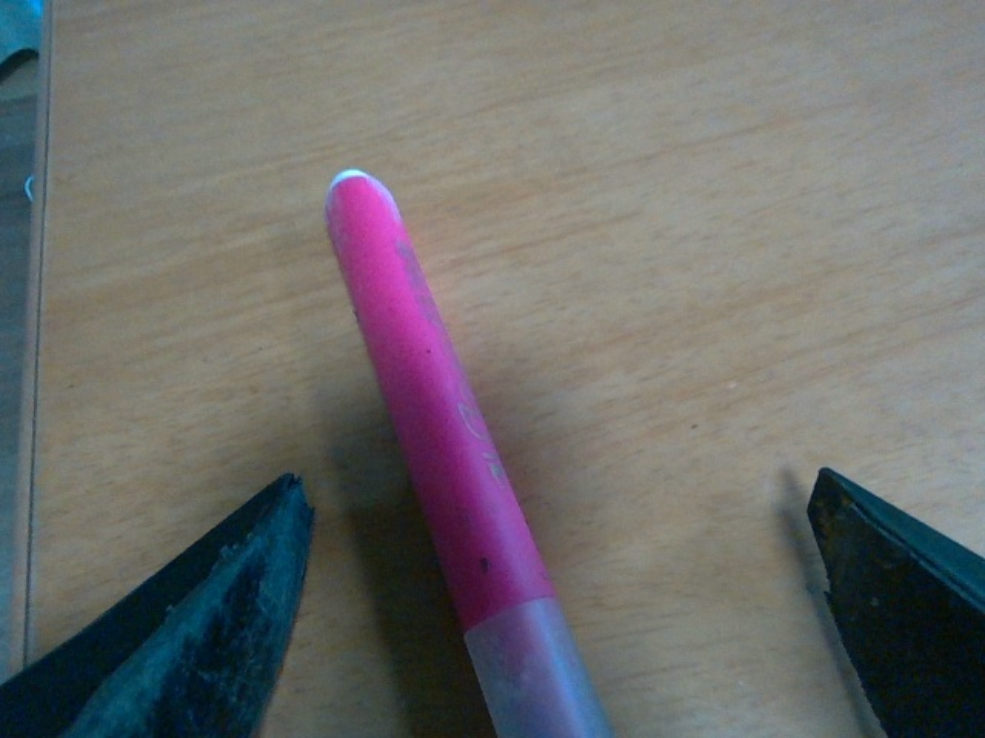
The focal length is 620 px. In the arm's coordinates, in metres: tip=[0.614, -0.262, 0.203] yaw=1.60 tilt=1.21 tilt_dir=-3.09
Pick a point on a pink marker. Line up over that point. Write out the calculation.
Pink marker: pixel (447, 446)
Where the gripper would land: (551, 512)
Error right in the picture ≈ -0.018 m
Error up in the picture ≈ 0.004 m
Picture right, in the arm's axes = (cos(yaw), sin(yaw)) = (cos(1.60), sin(1.60)) = (-0.029, 1.000)
Picture up, in the arm's axes = (-sin(yaw), cos(yaw)) = (-1.000, -0.029)
Move = error right × picture right + error up × picture up = -0.018 × (-0.029, 1.000) + 0.004 × (-1.000, -0.029) = (-0.003, -0.018) m
Target = tip + move = (0.614, -0.262) + (-0.003, -0.018) = (0.611, -0.280) m
Distance to move = √((-0.003)² + (-0.018)²) = 0.018 m
Lined up before moving (within 0.02 m)? 0.018 < 0.02, so yes
